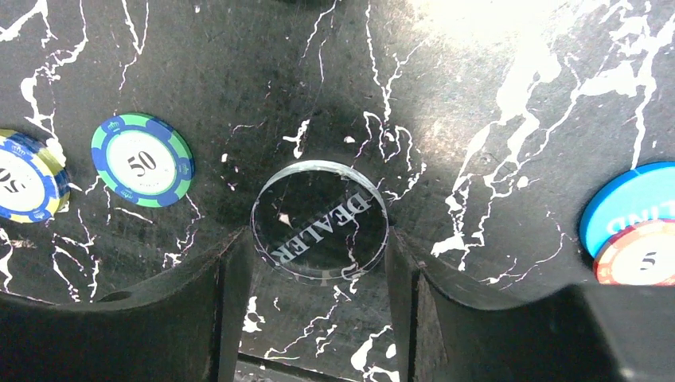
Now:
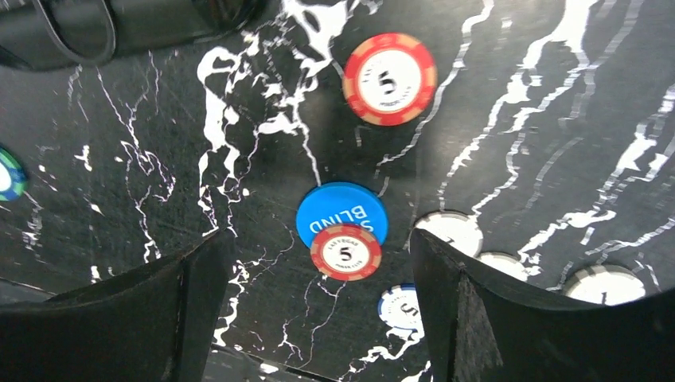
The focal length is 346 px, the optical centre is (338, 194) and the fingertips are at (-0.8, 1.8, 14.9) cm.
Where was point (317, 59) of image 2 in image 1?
out of view
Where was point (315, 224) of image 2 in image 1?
[617, 221]
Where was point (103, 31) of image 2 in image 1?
out of view
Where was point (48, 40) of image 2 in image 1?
out of view
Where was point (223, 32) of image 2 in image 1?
out of view
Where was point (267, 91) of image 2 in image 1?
[620, 30]
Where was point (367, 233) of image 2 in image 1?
out of view
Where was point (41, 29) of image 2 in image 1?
out of view
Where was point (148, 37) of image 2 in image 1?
out of view
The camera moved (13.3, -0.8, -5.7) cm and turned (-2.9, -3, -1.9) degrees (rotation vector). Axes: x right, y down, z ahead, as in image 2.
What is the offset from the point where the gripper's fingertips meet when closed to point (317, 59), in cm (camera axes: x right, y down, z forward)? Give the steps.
In image 1: out of view, so can't triangulate
Estimated depth ≈ 15.2 cm
Right of the camera = (x − centre x) × depth / focal length = (317 − 338) × 15.2 / 346 = -0.9 cm
Down from the camera = (y − centre y) × depth / focal length = (59 − 194) × 15.2 / 346 = -5.9 cm
Offset = (right, down, depth) − fingertips = (-0.9, -5.9, 15.2) − (-0.8, 1.8, 14.9) = (-0.1, -7.7, 0.3) cm
Between the fingers? no
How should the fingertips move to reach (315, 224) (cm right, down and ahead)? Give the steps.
In image 1: (617, 221)
Lens distortion: small
Corrected for the turn = (617, 221) rotated by (2.9, 3, 1.9) degrees = (646, 214)
Disparity in x = 646 − 315 = 331 px
Pixels from centre = 646 − 338 = 308 px
Depth = (focal length × move right − pixels from centre × move ahead) / disparity = (346 × 13.3 − 308 × (-5.7)) / 331 = (4601.8 − (-1755.6)) / 331 = 6357.4 / 331 = 19.2 cm
Right of the camera = (x − centre x) × depth / focal length = (315 − 338) × 19.2 / 346 = -1.3 cm
Down from the camera = (y − centre y) × depth / focal length = (224 − 194) × 19.2 / 346 = 1.7 cm
Offset = (right, down, depth) − fingertips = (-1.3, 1.7, 19.2) − (-0.8, 1.8, 14.9) = (-0.5, -0.1, 4.3) cm
Between the fingers? no
